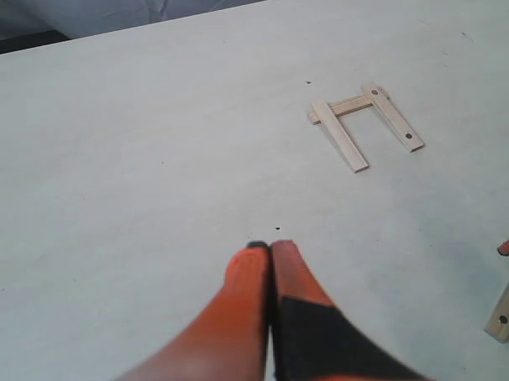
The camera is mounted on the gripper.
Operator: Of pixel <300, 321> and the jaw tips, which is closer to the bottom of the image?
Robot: Pixel <300, 321>.
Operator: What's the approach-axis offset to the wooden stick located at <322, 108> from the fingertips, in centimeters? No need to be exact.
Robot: ~42 cm.
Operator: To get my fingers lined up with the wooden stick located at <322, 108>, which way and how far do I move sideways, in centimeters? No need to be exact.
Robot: Right 7 cm.
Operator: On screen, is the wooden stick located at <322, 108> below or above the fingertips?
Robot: Above.
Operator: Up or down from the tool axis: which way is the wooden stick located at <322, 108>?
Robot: Down.
